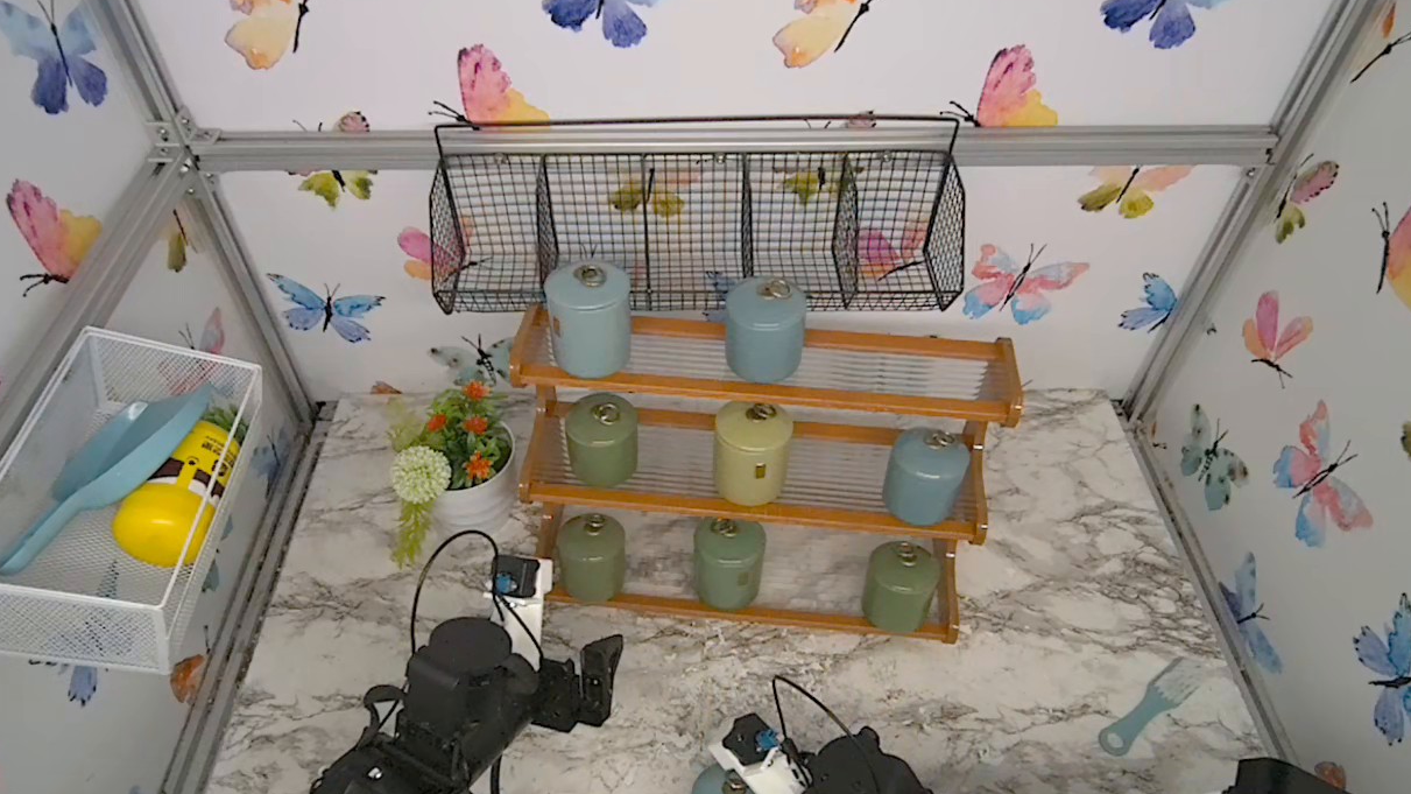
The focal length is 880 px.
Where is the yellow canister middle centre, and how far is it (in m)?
(752, 436), 0.881 m
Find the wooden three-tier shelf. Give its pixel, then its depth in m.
(839, 494), 0.969 m
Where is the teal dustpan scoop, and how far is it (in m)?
(121, 455), 0.687 m
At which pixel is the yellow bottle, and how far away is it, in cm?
(167, 520), 70.8 cm
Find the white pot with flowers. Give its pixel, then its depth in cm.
(458, 478), 101.1 cm
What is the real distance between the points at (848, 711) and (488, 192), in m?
0.69
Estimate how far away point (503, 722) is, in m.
0.66
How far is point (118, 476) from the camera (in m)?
0.69
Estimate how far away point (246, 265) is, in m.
1.07
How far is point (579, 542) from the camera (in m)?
0.98
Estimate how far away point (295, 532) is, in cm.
111.3
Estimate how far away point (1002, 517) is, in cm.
112.1
